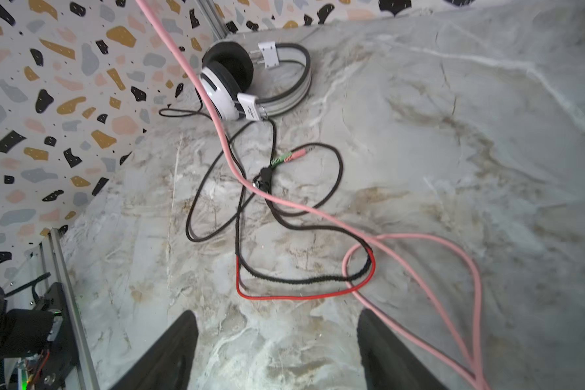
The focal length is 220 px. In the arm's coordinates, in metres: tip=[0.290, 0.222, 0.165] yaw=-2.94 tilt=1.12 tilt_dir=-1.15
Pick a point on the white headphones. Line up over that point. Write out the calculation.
White headphones: at (226, 75)
Spot straight below the gripper: (341, 340)
Gap right in the picture ≈ -0.113 m
Gap up in the picture ≈ 0.360 m
Picture right, in the arm's axes = (cos(yaw), sin(yaw)) = (cos(-2.94), sin(-2.94)) = (-0.980, -0.200)
Picture up, in the arm's axes = (-sin(yaw), cos(yaw)) = (0.200, -0.980)
Move = gap right * picture right + gap up * picture up = -0.113 * (-0.980, -0.200) + 0.360 * (0.200, -0.980) = (0.183, -0.330) m
Goal = tip + move = (0.290, 0.222) + (0.183, -0.330) = (0.473, -0.108) m
Length of the move = sqrt(0.183^2 + (-0.330)^2) = 0.377 m
Lined up to begin with (within 0.02 m)? 0.377 >= 0.02, so no
